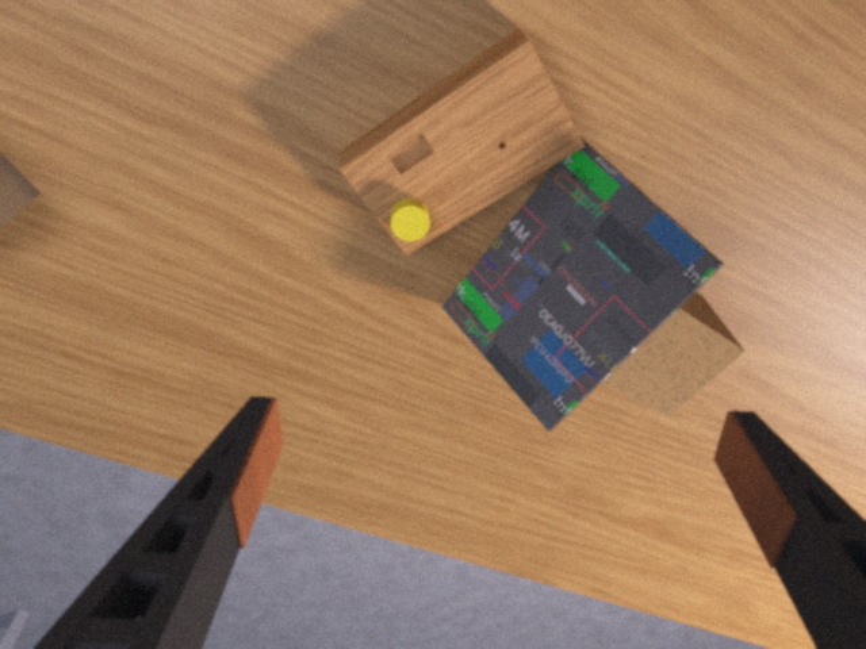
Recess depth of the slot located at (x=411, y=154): 0.5 cm
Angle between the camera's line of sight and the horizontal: 55 degrees
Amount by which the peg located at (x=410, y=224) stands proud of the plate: 1.2 cm
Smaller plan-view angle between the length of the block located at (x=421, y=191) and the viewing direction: 62 degrees
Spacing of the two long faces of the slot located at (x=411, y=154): 1.3 cm
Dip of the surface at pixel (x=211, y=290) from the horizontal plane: 0 degrees
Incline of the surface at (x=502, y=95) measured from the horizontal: 0 degrees
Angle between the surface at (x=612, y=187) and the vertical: 42 degrees
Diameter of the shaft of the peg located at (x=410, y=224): 2.3 cm
